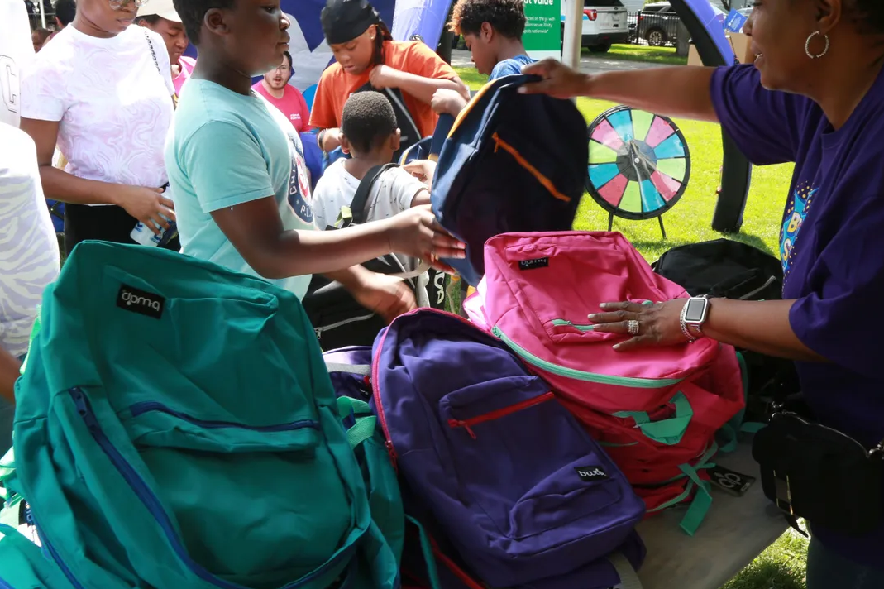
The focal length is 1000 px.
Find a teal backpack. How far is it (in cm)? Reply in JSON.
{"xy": [210, 483], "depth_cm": 96.4}
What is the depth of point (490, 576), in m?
1.083
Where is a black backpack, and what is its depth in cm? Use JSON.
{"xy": [342, 306], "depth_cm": 187.3}
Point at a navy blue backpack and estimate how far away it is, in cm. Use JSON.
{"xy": [508, 167], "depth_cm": 144.9}
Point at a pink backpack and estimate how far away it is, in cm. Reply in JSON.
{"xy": [600, 377], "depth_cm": 123.4}
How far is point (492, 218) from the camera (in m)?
1.453
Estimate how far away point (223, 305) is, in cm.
105.6
